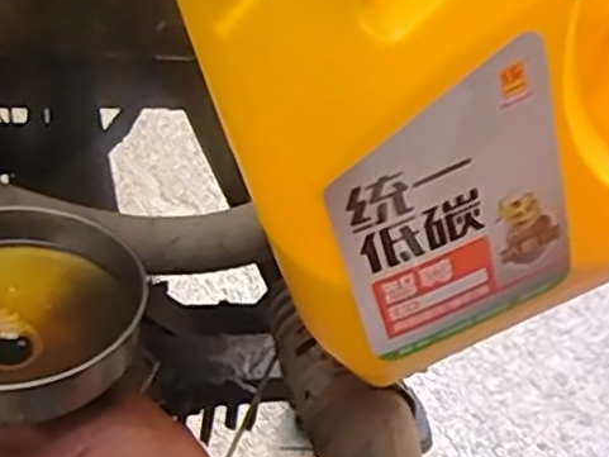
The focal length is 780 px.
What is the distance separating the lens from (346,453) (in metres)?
0.46

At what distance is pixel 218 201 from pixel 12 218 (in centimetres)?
149.6

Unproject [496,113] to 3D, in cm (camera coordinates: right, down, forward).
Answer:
(8.3, -5.1, 36.2)

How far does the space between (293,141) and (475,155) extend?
0.09 meters

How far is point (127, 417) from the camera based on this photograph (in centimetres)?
38.6

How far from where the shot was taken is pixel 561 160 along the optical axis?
39.3 cm

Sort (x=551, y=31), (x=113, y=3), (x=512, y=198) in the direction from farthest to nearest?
1. (x=113, y=3)
2. (x=512, y=198)
3. (x=551, y=31)

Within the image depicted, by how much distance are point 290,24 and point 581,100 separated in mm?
148

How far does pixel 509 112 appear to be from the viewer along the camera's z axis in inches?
14.35

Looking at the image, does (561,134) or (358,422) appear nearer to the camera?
(561,134)

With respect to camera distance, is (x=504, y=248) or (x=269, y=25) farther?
(x=504, y=248)

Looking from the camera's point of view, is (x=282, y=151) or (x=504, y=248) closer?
(x=282, y=151)

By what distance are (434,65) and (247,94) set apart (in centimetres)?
8.0

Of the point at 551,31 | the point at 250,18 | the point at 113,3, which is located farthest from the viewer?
the point at 113,3

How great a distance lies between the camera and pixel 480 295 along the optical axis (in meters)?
0.42

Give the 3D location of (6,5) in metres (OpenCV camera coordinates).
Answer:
(-0.167, -0.126, 0.417)

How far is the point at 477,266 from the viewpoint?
0.41 metres

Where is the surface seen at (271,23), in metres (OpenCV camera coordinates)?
(-0.013, -0.084, 0.319)

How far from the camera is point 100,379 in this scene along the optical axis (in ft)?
1.18

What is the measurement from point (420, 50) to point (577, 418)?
4.486ft

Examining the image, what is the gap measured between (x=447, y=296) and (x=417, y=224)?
0.05 m

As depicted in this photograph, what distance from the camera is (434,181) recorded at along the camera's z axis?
0.37 meters

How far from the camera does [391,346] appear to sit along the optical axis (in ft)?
1.38
